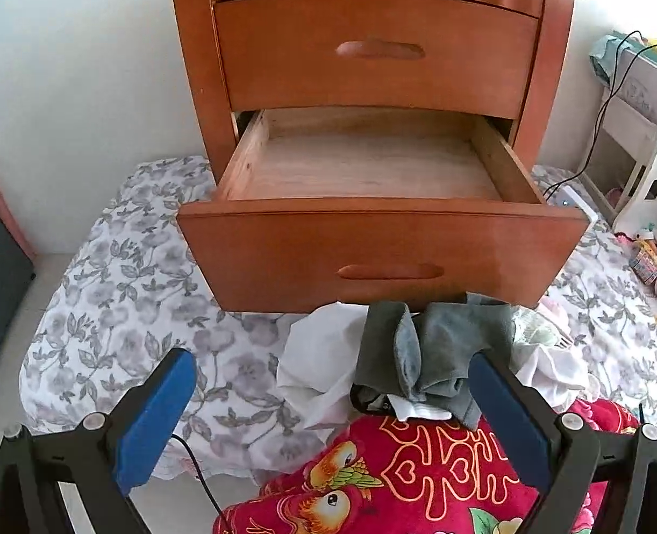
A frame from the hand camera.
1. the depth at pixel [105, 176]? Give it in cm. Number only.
87.5
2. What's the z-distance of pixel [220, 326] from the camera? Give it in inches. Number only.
19.0
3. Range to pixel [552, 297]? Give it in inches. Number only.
19.1
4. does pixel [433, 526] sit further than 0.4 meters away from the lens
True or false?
False.
